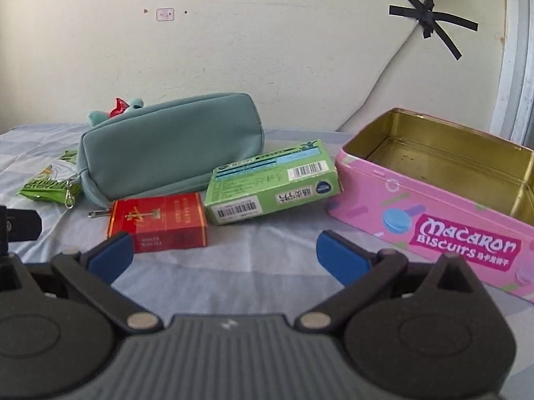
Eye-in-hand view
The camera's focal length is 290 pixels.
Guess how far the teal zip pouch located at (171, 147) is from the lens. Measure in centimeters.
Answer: Approximately 32.2 centimeters.
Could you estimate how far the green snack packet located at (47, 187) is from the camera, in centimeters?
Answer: It's about 29.4 centimeters away.
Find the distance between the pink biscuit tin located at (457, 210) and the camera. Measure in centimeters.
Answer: Approximately 18.7 centimeters.
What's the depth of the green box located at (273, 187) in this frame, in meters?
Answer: I'd estimate 0.256 meters.
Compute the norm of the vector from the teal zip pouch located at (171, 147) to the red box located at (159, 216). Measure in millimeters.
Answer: They're about 92 millimeters apart.
